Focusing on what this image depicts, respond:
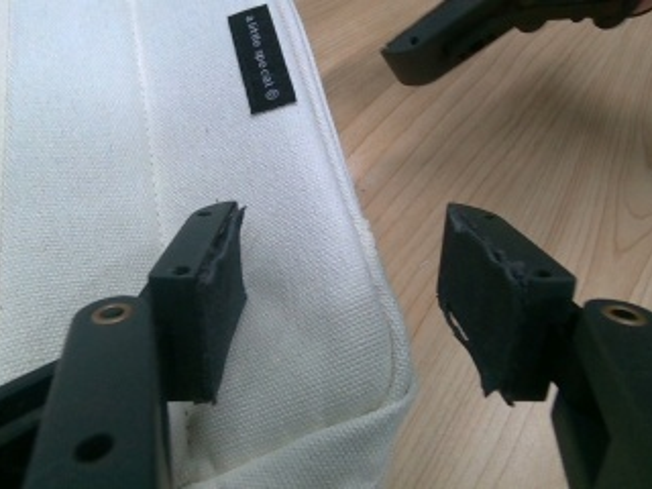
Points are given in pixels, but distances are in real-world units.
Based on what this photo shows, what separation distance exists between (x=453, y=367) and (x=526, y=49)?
0.683ft

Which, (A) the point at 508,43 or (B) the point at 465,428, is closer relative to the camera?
(B) the point at 465,428

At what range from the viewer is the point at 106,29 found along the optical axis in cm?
18.1

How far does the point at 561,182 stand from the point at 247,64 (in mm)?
157

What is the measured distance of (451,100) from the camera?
0.227 meters

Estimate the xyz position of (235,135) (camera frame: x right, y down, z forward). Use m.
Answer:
(-0.033, -0.039, 0.159)

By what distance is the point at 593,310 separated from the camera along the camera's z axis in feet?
0.242

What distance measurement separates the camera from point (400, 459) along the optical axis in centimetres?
13.8

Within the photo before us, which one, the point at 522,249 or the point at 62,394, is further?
the point at 522,249

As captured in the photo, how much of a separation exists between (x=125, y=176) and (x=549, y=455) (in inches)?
6.83

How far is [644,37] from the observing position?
30.9 cm

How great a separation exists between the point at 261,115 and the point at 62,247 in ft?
0.263

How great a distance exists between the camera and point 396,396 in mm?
96

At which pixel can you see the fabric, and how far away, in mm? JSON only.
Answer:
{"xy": [86, 131], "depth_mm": 159}

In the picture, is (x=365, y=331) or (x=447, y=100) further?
(x=447, y=100)

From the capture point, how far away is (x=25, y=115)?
0.513 feet

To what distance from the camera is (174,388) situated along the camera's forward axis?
3.20 inches

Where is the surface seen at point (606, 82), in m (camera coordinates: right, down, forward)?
(0.169, -0.098, 0.270)
